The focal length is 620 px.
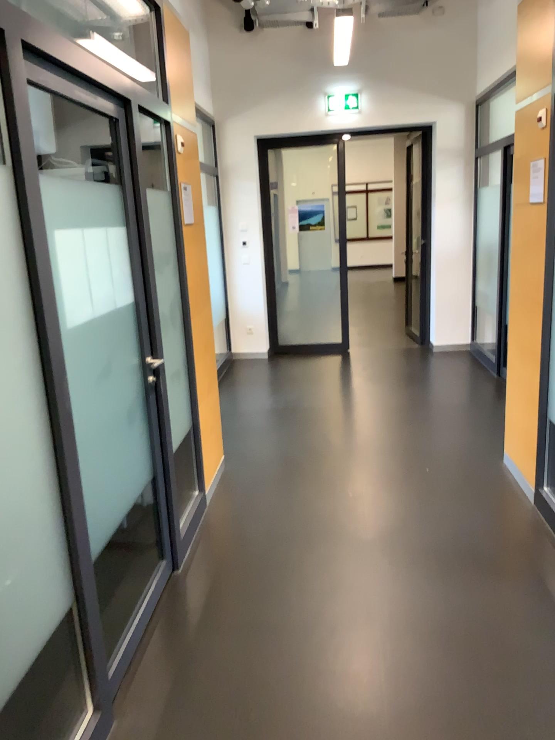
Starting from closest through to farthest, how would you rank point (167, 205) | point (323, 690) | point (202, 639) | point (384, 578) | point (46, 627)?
point (46, 627) → point (323, 690) → point (202, 639) → point (384, 578) → point (167, 205)

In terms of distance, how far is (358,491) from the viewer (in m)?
3.61

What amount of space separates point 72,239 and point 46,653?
153 centimetres

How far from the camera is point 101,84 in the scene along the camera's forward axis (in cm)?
206

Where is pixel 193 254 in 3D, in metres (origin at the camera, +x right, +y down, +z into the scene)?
(-0.46, -0.60, 3.47)

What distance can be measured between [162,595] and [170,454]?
0.62 meters

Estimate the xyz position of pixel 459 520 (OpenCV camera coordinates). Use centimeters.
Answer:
(95, 82, 320)

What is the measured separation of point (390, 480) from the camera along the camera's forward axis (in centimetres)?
374

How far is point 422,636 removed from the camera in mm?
2342

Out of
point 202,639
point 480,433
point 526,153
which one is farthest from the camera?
point 480,433

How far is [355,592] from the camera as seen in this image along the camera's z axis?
2641 millimetres

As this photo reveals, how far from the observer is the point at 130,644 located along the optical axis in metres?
2.31

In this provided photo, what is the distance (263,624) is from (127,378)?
3.66 ft

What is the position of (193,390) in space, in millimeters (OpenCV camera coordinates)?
(-459, 158, 3441)

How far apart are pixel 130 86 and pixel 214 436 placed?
6.63ft

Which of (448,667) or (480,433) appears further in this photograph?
(480,433)

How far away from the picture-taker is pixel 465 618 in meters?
2.43

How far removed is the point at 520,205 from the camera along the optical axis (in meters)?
3.38

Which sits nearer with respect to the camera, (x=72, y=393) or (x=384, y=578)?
(x=72, y=393)

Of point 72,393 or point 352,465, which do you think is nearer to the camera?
point 72,393

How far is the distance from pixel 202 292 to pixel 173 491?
1188 mm

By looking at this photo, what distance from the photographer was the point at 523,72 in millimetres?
3191

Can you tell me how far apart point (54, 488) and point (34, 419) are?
22cm
